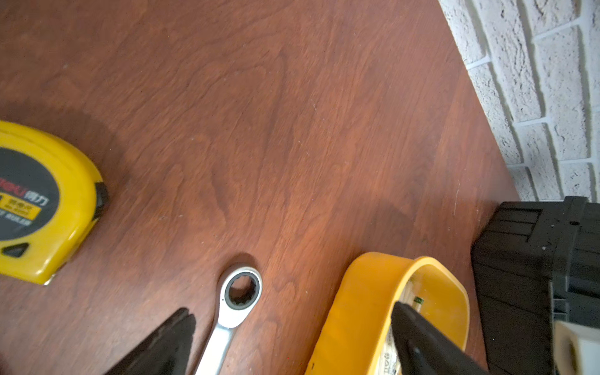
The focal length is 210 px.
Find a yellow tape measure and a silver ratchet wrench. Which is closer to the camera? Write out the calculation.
Yellow tape measure: at (53, 189), depth ≈ 8.8 cm
Silver ratchet wrench: at (234, 307), depth ≈ 14.7 cm
Depths: 8.8 < 14.7
Closer to the camera: yellow tape measure
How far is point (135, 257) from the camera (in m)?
0.125
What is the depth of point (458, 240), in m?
0.365
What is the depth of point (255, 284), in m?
0.157
